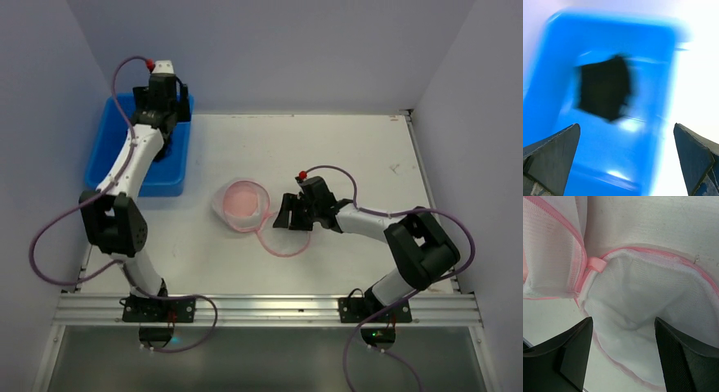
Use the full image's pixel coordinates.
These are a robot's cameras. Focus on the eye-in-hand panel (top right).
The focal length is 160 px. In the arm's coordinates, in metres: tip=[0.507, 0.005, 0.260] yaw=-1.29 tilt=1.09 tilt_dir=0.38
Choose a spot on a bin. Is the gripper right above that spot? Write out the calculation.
Bin: at (550, 93)
Spot straight below the gripper: (651, 133)
Offset right in the image ≈ -0.235 m
Offset up in the image ≈ 0.091 m
Image right, in the arm's axes = (cos(yaw), sin(yaw)) = (cos(-1.29), sin(-1.29)) = (0.277, -0.961)
Image up, in the arm's axes = (-sin(yaw), cos(yaw)) = (0.961, 0.277)
Move = offset right × image right + offset up × image up = -0.235 × (0.277, -0.961) + 0.091 × (0.961, 0.277) = (0.022, 0.251) m
Goal = tip + move = (0.507, 0.005) + (0.022, 0.251) = (0.529, 0.256) m
Distance to move = √(0.022² + 0.251²) = 0.252 m
Lined up (within 0.02 m)? 0.252 ≥ 0.02, so no
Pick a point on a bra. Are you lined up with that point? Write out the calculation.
Bra: at (604, 87)
Spot straight below the gripper: (651, 133)
Offset right in the image ≈ -0.119 m
Offset up in the image ≈ 0.120 m
Image right, in the arm's axes = (cos(yaw), sin(yaw)) = (cos(-1.29), sin(-1.29)) = (0.277, -0.961)
Image up, in the arm's axes = (-sin(yaw), cos(yaw)) = (0.961, 0.277)
Move = offset right × image right + offset up × image up = -0.119 × (0.277, -0.961) + 0.120 × (0.961, 0.277) = (0.082, 0.148) m
Goal = tip + move = (0.507, 0.005) + (0.082, 0.148) = (0.589, 0.153) m
Distance to move = √(0.082² + 0.148²) = 0.169 m
Lined up (within 0.02 m)? 0.169 ≥ 0.02, so no
